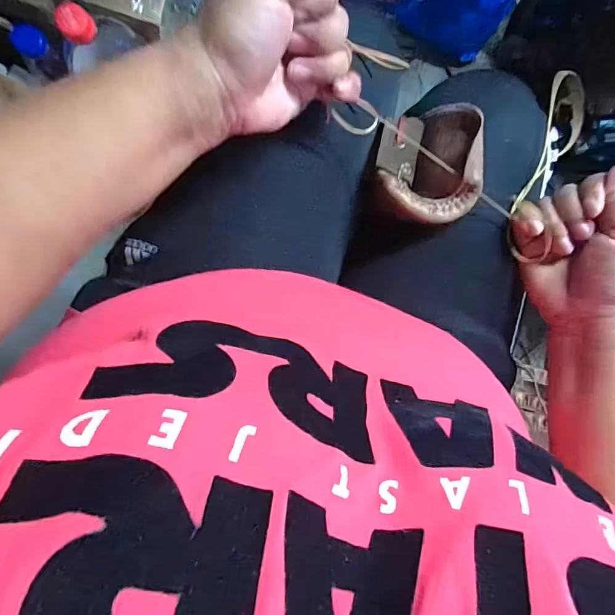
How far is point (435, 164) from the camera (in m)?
0.298
